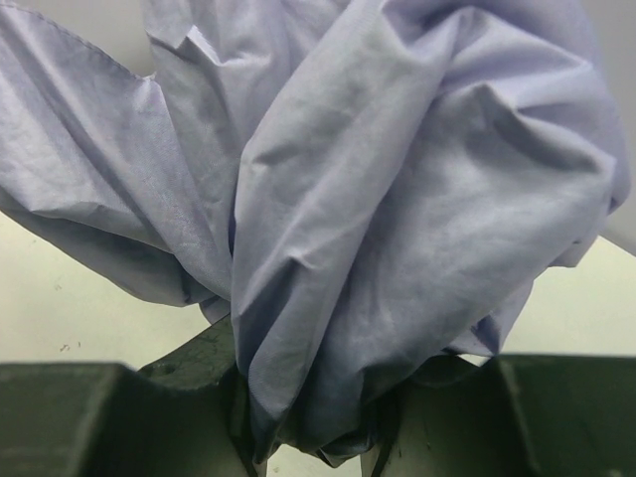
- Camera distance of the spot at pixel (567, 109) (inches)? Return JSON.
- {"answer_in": 2.8}
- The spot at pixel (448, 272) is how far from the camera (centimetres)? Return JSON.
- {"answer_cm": 7.4}
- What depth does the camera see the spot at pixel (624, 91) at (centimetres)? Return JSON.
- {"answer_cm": 47.3}
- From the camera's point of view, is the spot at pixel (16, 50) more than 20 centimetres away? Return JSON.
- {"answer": false}
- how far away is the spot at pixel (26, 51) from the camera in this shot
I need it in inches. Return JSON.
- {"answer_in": 3.7}
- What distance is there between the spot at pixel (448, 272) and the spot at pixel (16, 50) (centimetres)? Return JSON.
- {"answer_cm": 10.2}
